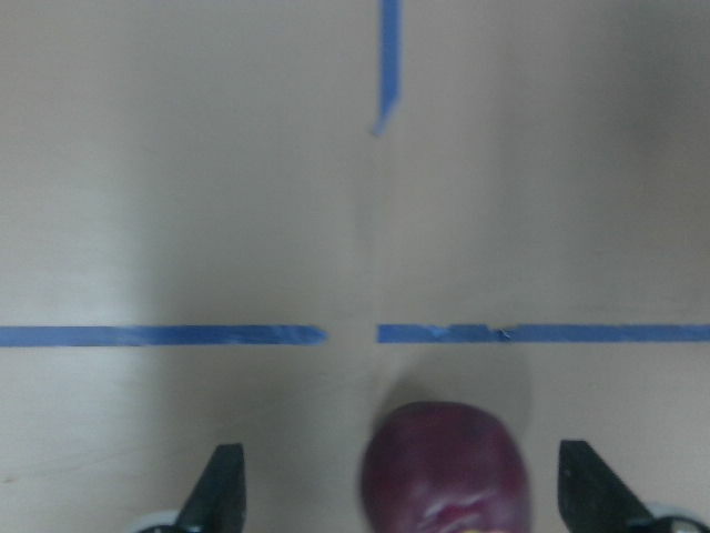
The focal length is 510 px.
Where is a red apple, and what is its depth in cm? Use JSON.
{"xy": [442, 465], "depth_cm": 20.9}
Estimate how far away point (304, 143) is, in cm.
25.0
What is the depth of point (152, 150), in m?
0.243
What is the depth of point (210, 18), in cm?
23.9
